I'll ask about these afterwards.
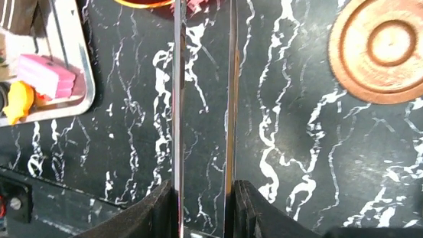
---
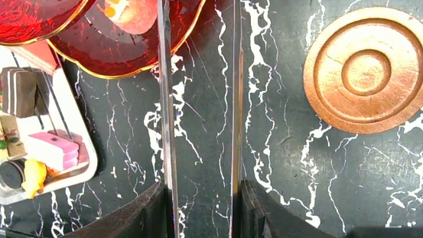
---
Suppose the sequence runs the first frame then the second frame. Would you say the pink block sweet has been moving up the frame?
no

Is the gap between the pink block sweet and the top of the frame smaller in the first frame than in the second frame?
yes

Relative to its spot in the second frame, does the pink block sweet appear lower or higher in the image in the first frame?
higher

